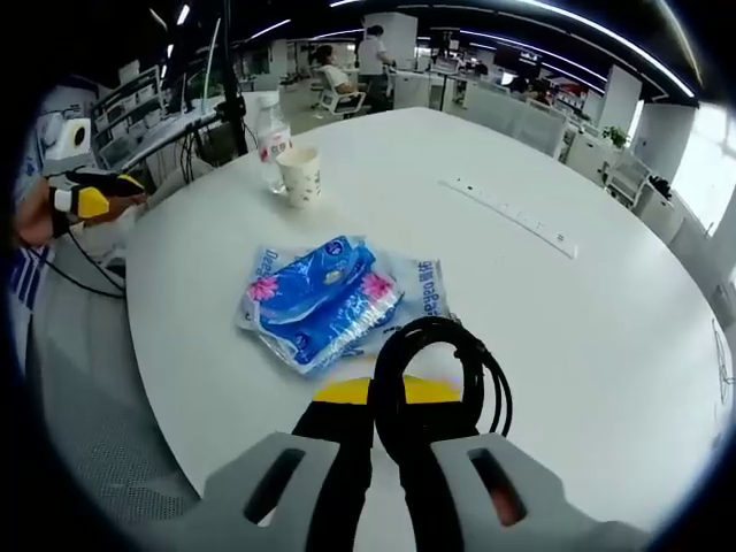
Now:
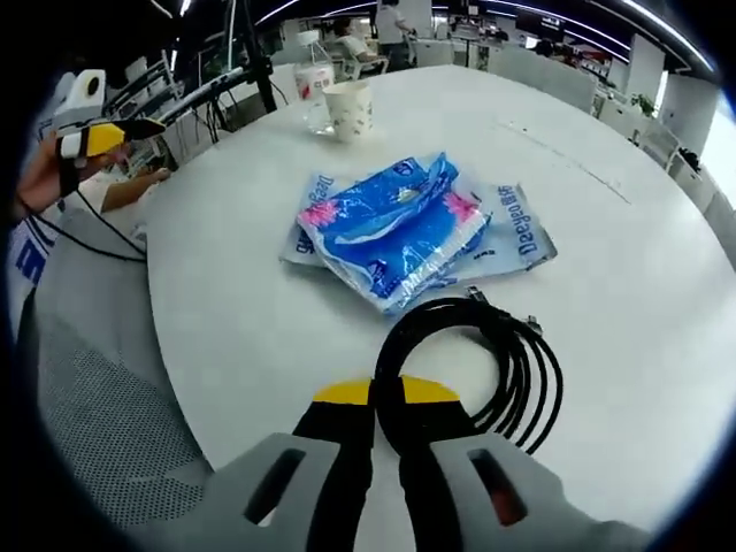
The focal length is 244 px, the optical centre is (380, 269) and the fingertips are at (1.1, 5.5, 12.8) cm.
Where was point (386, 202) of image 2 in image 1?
[315, 283]
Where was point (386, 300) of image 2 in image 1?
[307, 366]
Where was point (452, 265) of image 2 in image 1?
[362, 338]
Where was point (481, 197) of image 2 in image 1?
[396, 276]
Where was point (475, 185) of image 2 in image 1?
[393, 265]
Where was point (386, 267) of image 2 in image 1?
[310, 338]
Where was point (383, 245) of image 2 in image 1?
[306, 323]
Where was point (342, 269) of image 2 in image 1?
[273, 341]
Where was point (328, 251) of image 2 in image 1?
[263, 327]
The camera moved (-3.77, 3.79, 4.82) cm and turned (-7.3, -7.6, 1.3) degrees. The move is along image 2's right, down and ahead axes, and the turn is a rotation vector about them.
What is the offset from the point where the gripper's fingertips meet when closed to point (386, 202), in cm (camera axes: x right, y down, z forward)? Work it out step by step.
Match in image 1: (315, 283)
Lens distortion: small
Without the rotation = (315, 283) rotated by (7.3, 7.6, -1.3) degrees = (349, 253)
Parallax in y = 253 - 202 = 51 px
Pixels from centre = 253 - 269 = -16 px
Depth = (focal length * move down - pixels from centre * move ahead) / parallax = (244 * 3.79 - (-16) * 4.82) / 51 = (924.76 - (-77.12)) / 51 = 1001.88 / 51 = 19.6 cm
Right of the camera ≈ 0.6 cm
Down from the camera ≈ -5.5 cm
From the fingertips = (right, down, depth) - fingertips = (0.6, -5.5, 19.6) - (1.1, 5.5, 12.8) = (-0.5, -11.0, 6.8) cm
Between the fingers? no
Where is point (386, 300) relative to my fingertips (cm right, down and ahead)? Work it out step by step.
Match in image 1: (307, 366)
Lens distortion: too large to triangulate
Depth by eye ≈ 14.7 cm
Right of the camera = (x - centre x) * depth / focal length = (386 - 380) * 14.7 / 244 = 0.4 cm
Down from the camera = (y - centre y) * depth / focal length = (300 - 269) * 14.7 / 244 = 1.9 cm
From the fingertips = (right, down, depth) - fingertips = (0.4, 1.9, 14.7) - (1.1, 5.5, 12.8) = (-0.7, -3.6, 1.9) cm
Between the fingers? no
